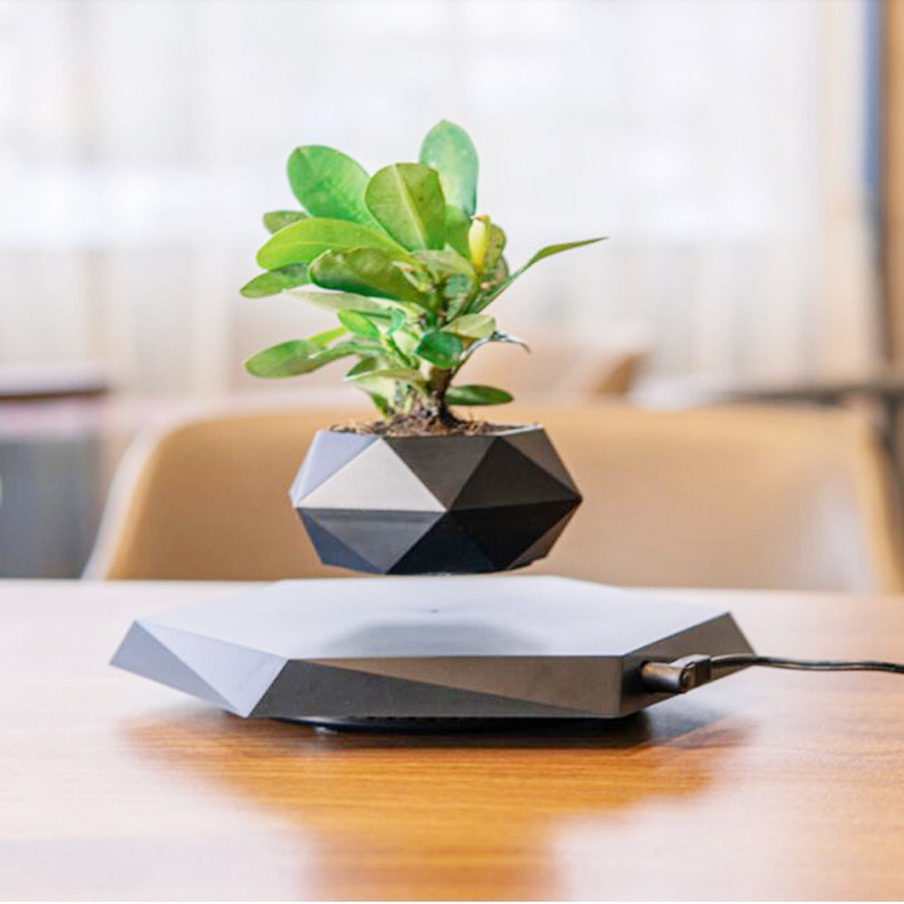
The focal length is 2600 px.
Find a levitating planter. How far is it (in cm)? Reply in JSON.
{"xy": [417, 493], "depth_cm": 88.8}
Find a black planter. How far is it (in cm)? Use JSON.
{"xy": [433, 500], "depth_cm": 88.5}
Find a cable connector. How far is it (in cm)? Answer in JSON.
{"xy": [677, 674], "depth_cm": 87.1}
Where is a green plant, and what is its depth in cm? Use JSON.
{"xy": [390, 273], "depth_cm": 88.2}
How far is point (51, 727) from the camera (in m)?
0.89
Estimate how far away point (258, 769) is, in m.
0.84
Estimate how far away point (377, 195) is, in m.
0.89
